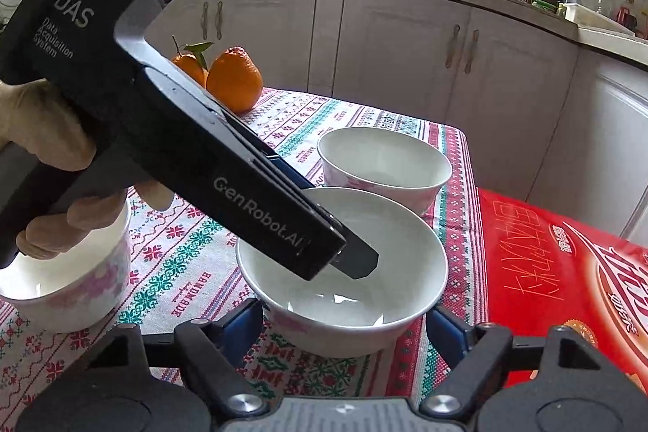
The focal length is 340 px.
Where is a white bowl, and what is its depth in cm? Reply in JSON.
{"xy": [390, 163], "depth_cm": 30.4}
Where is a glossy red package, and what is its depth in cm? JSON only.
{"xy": [553, 269], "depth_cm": 27.2}
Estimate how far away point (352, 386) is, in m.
0.163
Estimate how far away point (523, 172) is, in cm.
105.1
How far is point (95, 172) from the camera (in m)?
0.095
